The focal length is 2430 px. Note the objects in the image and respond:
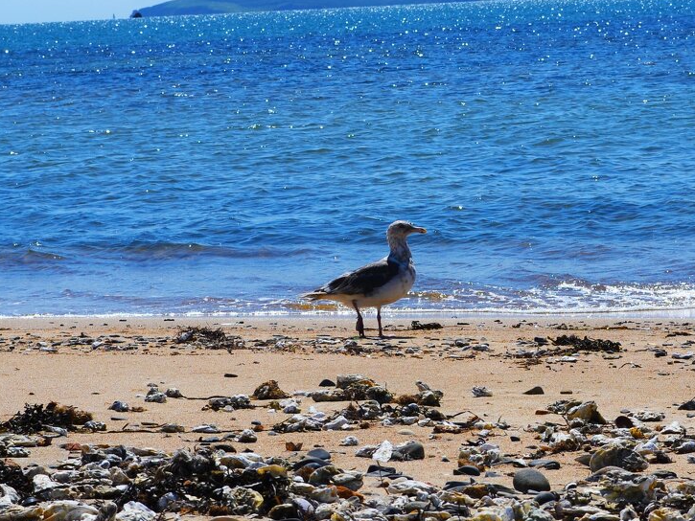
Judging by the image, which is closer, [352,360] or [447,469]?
[447,469]

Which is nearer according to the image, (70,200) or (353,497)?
(353,497)

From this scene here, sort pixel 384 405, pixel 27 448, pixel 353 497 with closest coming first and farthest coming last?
1. pixel 353 497
2. pixel 27 448
3. pixel 384 405

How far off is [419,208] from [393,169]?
27.9 ft

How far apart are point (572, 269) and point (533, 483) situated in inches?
834

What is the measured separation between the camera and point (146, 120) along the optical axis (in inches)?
2844

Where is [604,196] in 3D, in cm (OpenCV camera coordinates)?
(438, -109, 4126)

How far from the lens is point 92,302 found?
3072 cm

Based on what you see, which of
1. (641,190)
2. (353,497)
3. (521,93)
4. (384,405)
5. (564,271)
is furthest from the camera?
(521,93)

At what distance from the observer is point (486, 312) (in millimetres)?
28203

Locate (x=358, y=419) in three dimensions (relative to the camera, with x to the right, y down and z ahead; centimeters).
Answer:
(7, 99, 1511)

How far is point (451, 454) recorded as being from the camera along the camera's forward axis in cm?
1322

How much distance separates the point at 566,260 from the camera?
33.7 m

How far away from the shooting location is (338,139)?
60.0m

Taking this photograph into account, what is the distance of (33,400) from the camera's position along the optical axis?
16.9 metres

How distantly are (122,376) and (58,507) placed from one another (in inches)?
333

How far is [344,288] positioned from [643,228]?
42.6 ft

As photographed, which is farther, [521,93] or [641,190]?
[521,93]

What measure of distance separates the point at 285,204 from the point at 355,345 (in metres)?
20.6

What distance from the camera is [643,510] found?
10549 mm

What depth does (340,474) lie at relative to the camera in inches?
464

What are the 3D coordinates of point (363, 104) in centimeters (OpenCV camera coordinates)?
(50, -481, 7496)

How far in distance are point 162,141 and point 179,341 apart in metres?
39.5
